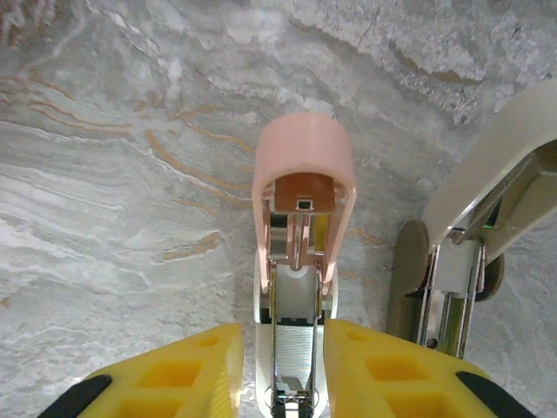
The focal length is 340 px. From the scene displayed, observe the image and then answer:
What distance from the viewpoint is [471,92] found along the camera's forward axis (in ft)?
0.445

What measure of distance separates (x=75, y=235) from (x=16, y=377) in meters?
0.060

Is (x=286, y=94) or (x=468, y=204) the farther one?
(x=286, y=94)

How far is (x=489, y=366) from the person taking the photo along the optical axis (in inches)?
5.17

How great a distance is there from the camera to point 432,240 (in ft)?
0.352

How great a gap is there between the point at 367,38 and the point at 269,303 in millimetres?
110

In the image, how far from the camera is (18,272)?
0.133 meters

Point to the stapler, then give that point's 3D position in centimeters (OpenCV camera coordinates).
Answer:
(300, 174), at (0.4, -0.7, 7.0)

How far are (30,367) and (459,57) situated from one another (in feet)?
0.689

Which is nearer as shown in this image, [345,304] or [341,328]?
[341,328]

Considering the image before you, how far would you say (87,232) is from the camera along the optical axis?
5.27 inches

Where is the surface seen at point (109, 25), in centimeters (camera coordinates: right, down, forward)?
(-7.0, -7.5, 13.7)

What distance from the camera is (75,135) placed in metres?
0.135

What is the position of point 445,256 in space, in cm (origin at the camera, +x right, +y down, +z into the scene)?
(5.5, 1.6, 11.3)

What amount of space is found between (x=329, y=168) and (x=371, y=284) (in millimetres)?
82

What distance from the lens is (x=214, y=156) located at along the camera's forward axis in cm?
13.5

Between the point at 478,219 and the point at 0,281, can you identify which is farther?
the point at 0,281

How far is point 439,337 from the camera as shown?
116 millimetres
